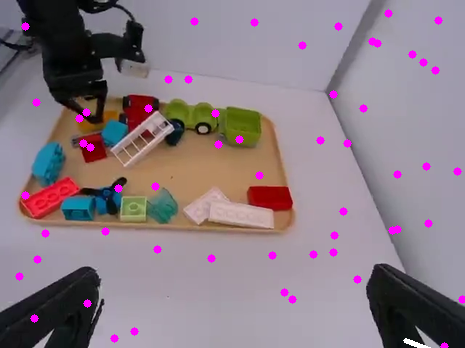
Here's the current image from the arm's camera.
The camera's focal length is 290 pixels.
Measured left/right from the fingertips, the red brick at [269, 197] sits 2.1 inches to the right.
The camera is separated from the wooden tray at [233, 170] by 19.0 inches.
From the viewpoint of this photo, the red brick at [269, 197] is 17.2 inches away.
